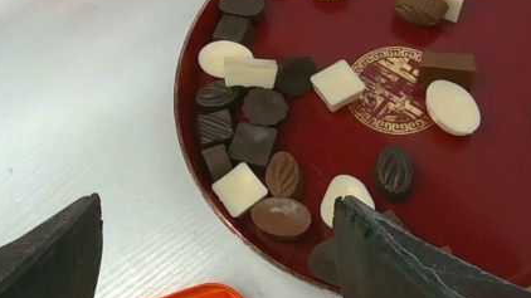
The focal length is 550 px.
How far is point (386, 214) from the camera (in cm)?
32.9
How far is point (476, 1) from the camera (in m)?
0.392
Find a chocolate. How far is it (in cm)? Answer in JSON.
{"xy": [256, 137], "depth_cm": 35.5}
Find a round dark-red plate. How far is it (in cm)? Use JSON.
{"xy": [525, 199], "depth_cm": 32.4}
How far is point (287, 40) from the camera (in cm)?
40.4
